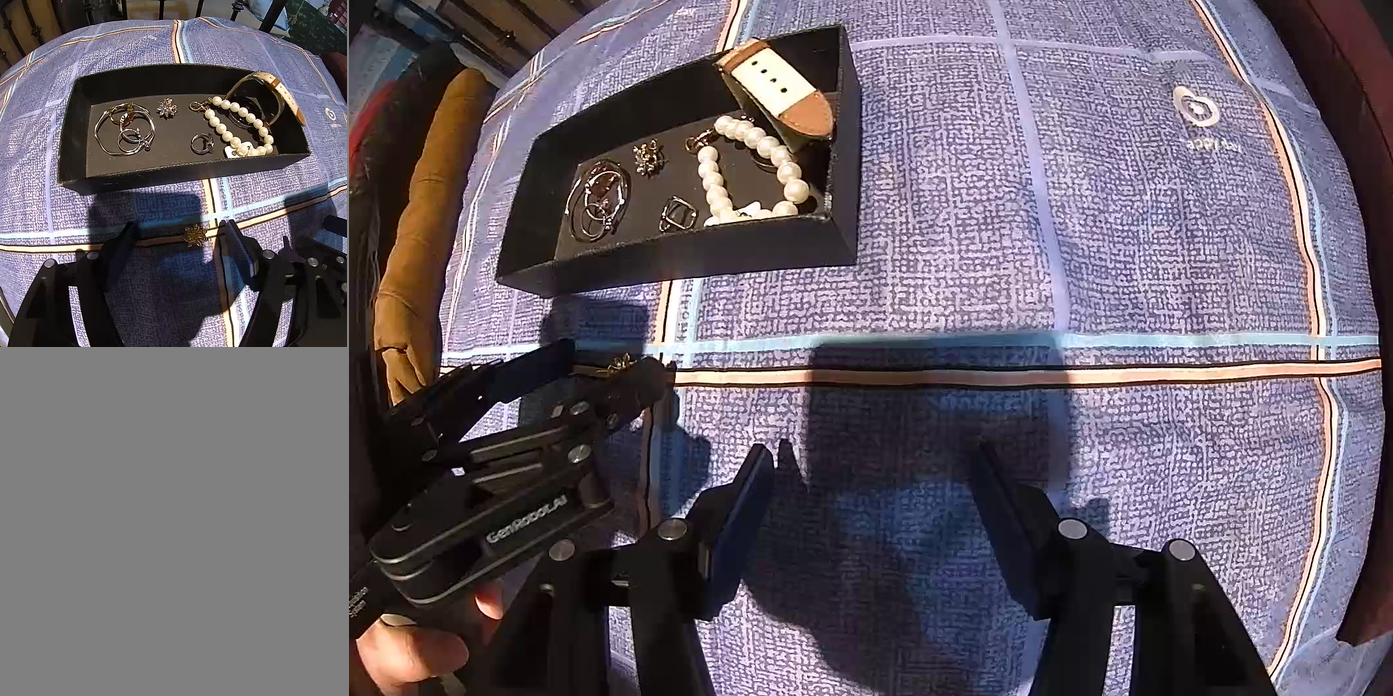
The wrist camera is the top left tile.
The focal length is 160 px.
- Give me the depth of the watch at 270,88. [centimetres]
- 10.4 cm.
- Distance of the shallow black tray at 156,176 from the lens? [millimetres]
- 102 mm.
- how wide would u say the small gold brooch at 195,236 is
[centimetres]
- 1.7 cm.
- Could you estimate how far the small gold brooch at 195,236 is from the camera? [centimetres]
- 12.2 cm.
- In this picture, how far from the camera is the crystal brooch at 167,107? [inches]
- 5.3 in.
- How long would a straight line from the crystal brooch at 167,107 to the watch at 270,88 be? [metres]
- 0.092 m.
